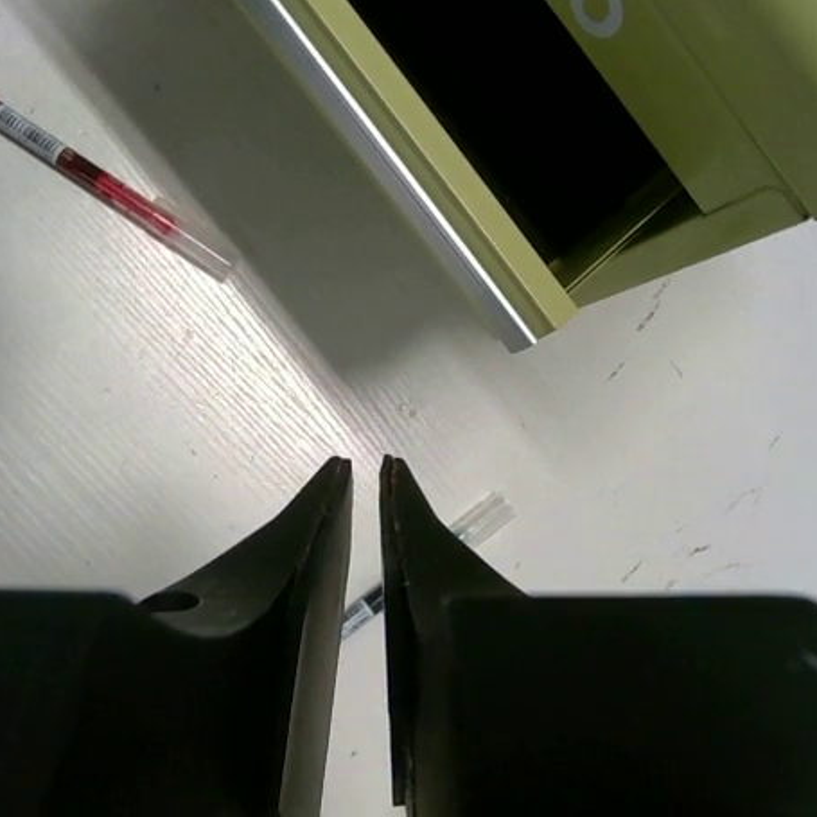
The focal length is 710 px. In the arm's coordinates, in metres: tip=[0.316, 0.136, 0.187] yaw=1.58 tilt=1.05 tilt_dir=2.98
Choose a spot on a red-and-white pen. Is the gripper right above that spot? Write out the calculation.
Red-and-white pen: pixel (54, 144)
Where the gripper would land: (268, 483)
Error right in the image ≈ -0.096 m
Error up in the image ≈ 0.139 m
Image right, in the arm's axes = (cos(yaw), sin(yaw)) = (cos(1.58), sin(1.58)) = (-0.009, 1.000)
Image up, in the arm's axes = (-sin(yaw), cos(yaw)) = (-1.000, -0.009)
Move = error right × image right + error up × image up = -0.096 × (-0.009, 1.000) + 0.139 × (-1.000, -0.009) = (-0.138, -0.097) m
New position = tip + move = (0.316, 0.136) + (-0.138, -0.097) = (0.178, 0.039) m
Length of the move = √((-0.138)² + (-0.097)²) = 0.169 m
Lined up (within 0.02 m)? 0.169 ≥ 0.02, so no
